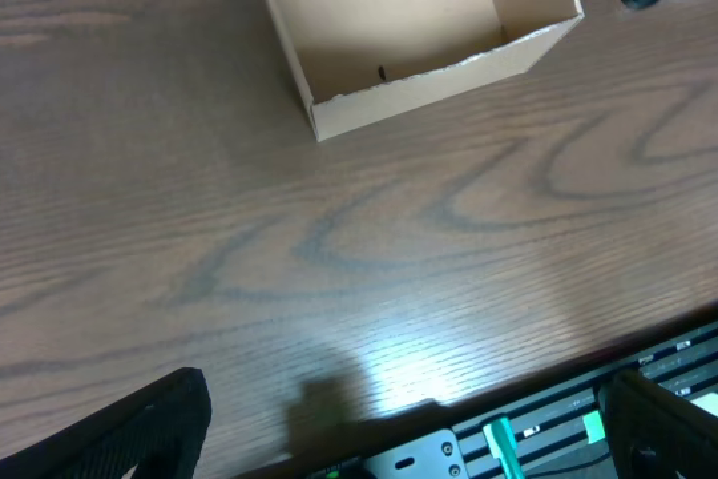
**Question:** How far forward along the gripper's pointing direction does the box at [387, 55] sit relative to the gripper's fingertips?
(a) 20 centimeters (b) 32 centimeters
**Answer:** b

**Question:** Does the end effector need a leftward or rightward shift to align with the box?
(a) right (b) left
**Answer:** b

**Question:** The box relative to the end effector axis, up/down, as seen from the wrist camera?
(a) 5 centimeters up (b) 5 centimeters down
**Answer:** a

